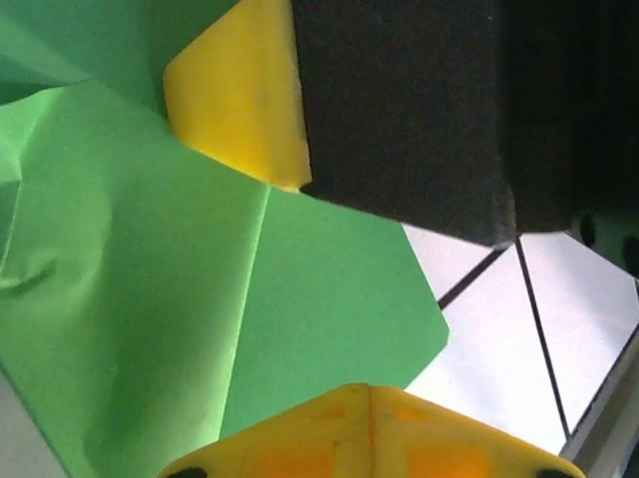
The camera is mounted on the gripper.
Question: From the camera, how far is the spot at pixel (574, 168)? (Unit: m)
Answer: 0.088 m

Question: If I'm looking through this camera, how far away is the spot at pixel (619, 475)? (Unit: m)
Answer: 0.260 m

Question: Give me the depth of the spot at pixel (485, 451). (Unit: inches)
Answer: 2.7 in

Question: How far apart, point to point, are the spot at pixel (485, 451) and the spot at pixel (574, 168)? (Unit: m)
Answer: 0.050 m

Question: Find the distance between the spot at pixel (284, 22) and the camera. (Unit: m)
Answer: 0.080 m

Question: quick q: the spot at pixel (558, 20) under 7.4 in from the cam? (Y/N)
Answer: Y

